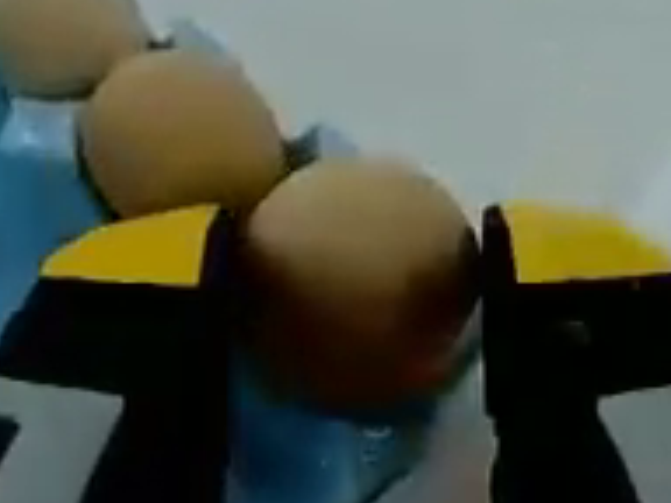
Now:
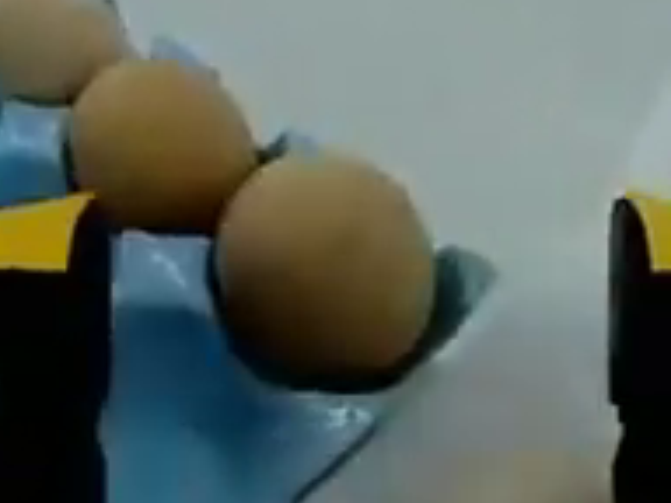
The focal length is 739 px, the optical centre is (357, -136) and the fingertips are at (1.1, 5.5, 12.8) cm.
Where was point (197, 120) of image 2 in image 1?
[221, 115]
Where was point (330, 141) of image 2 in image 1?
[368, 139]
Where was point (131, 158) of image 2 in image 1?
[151, 157]
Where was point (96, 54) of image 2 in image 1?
[110, 42]
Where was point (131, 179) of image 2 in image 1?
[152, 181]
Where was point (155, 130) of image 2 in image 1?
[176, 127]
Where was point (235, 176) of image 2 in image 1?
[263, 176]
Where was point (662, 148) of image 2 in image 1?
out of view
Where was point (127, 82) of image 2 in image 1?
[146, 74]
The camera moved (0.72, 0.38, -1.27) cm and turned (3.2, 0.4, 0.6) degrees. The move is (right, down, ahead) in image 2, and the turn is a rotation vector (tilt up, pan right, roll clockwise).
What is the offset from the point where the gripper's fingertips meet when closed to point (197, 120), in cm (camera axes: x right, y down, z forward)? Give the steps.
Same point in image 1: (221, 115)
Lens distortion: significant, but it mostly cancels in the depth
With the camera's turn undone = (221, 115) rotated by (-3.2, -0.4, -0.6) degrees = (216, 164)
Disparity in y = 164 − 120 = 44 px
Pixels from centre = 164 − (-136) = 300 px
Depth = (focal length × move down − pixels from centre × move ahead) / disparity = (739 × 0.38 − 300 × (-1.27)) / 44 = (280.82 − (-381)) / 44 = 661.82 / 44 = 15.0 cm
Right of the camera ≈ -3.5 cm
Down from the camera ≈ 5.5 cm
From the fingertips = (right, down, depth) − fingertips = (-3.5, 5.5, 15.0) − (1.1, 5.5, 12.8) = (-4.6, 0.0, 2.2) cm
If I closed now, would that point be between the fingertips? no
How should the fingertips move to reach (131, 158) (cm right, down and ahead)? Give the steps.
Same point in image 1: (151, 157)
Lens distortion: significant, but it mostly cancels in the depth
With the camera's turn undone = (151, 157) rotated by (-3.2, -0.4, -0.6) degrees = (144, 209)
Disparity in y = 209 − 158 = 51 px
Pixels from centre = 209 − (-136) = 345 px
Depth = (focal length × move down − pixels from centre × move ahead) / disparity = (739 × 0.38 − 345 × (-1.27)) / 51 = (280.82 − (-438.15)) / 51 = 718.97 / 51 = 14.1 cm
Right of the camera ≈ -4.7 cm
Down from the camera ≈ 6.2 cm
From the fingertips = (right, down, depth) − fingertips = (-4.7, 6.2, 14.1) − (1.1, 5.5, 12.8) = (-5.8, 0.7, 1.3) cm
If I closed now, would that point be between the fingertips? no
